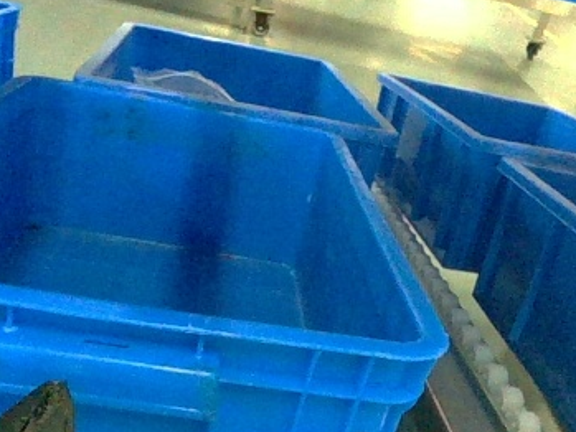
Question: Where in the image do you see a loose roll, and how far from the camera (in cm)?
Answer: I'd need a view that shows the loose roll, and this one doesn't.

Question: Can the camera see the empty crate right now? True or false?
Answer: True

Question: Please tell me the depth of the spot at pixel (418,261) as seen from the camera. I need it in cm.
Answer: Approx. 86 centimetres

